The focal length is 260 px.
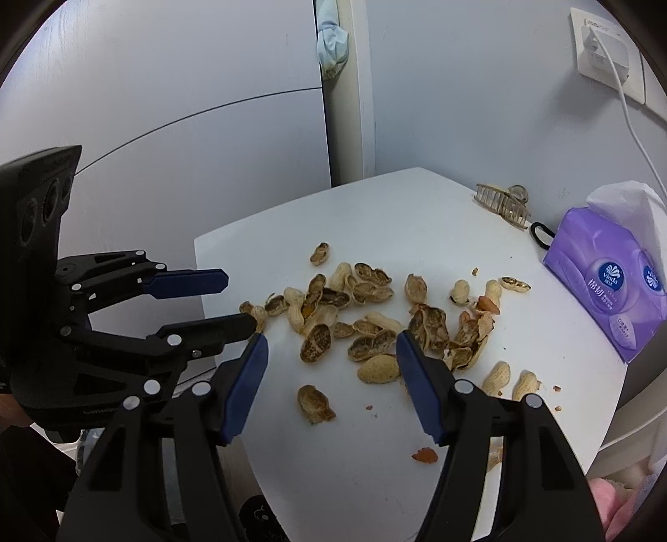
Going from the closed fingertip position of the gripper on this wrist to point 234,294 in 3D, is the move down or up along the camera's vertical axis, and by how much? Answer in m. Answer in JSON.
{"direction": "up", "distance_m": 0.022}

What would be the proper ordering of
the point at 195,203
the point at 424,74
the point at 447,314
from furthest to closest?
the point at 195,203 > the point at 424,74 > the point at 447,314

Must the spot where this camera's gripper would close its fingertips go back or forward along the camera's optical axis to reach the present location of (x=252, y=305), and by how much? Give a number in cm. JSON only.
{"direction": "forward", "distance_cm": 4.4}

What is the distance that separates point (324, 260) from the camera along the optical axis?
0.677 feet

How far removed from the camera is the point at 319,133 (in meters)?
0.412

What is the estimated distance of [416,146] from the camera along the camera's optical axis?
0.356 m

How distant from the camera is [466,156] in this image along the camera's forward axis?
28.8 cm

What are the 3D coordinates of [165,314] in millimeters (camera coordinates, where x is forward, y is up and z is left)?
(445, -78, 342)

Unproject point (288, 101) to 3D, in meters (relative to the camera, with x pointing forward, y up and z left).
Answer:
(0.347, 0.289, 0.071)

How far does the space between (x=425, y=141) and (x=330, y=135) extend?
0.713ft

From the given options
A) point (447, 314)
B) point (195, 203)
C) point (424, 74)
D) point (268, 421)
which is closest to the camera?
point (268, 421)

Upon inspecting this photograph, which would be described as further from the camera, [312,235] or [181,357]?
[312,235]

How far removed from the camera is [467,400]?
6.3 centimetres

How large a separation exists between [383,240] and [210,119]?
317mm

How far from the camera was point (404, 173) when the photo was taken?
1.131 ft

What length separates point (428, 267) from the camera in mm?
192

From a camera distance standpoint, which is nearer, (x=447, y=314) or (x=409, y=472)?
(x=409, y=472)

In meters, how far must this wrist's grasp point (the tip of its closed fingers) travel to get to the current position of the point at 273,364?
0.041

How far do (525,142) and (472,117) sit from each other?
80mm

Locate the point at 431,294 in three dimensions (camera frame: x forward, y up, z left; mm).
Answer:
(171, -13, -71)

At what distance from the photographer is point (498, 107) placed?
0.679 ft

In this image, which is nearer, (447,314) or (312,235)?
(447,314)

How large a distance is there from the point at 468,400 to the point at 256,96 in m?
0.438

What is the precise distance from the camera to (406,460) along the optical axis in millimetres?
95

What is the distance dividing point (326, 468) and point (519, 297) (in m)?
0.176

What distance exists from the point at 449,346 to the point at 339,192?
233 millimetres

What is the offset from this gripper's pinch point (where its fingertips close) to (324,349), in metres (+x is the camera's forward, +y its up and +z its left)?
(0.014, -0.005, 0.005)
